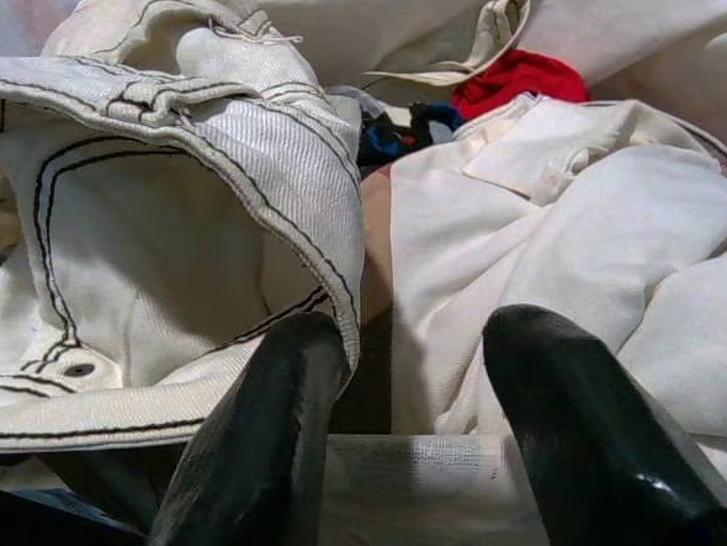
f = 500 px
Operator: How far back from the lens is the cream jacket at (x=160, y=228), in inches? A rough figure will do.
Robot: Looks like 6 inches.
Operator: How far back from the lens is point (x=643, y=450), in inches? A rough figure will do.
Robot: Looks like 2 inches.
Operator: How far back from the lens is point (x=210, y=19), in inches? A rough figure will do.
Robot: Looks like 8 inches.
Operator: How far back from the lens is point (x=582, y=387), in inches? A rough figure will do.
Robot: Looks like 3 inches.
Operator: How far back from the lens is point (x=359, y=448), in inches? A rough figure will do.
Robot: Looks like 5 inches.
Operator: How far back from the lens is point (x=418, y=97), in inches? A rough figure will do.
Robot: Looks like 15 inches.
